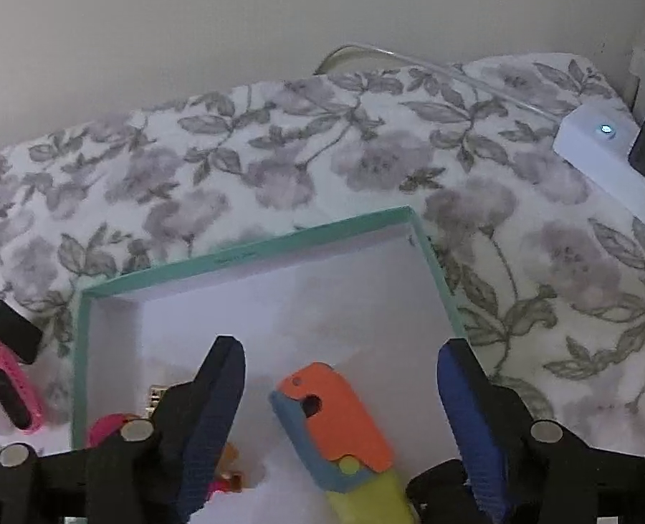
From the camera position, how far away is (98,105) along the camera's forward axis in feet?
1.471

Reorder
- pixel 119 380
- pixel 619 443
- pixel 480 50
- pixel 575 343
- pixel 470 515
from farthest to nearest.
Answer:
pixel 480 50, pixel 119 380, pixel 575 343, pixel 619 443, pixel 470 515

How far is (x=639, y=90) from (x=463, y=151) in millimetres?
312

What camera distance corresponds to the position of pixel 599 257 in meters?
0.265

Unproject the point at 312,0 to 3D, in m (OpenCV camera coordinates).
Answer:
(-0.011, -0.251, 0.372)

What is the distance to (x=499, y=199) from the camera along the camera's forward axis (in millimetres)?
302

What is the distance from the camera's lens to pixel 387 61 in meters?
0.424

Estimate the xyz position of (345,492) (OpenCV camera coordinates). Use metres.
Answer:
(0.011, 0.115, 0.199)

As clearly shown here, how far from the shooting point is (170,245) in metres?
0.323

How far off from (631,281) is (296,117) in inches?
12.06

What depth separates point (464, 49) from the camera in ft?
1.362

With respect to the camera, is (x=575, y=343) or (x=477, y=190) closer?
(x=575, y=343)

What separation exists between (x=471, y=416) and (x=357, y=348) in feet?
0.570

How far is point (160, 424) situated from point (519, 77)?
0.427 metres

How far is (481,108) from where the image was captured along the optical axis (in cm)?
35.6

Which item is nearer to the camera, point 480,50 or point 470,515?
point 470,515

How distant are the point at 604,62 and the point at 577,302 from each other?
360 millimetres

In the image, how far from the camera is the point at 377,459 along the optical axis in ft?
0.664

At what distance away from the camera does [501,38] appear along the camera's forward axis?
1.320ft

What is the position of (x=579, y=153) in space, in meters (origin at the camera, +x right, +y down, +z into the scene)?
(0.202, -0.083, 0.297)

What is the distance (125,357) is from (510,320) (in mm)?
252

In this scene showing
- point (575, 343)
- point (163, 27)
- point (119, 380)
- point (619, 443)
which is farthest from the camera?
point (163, 27)
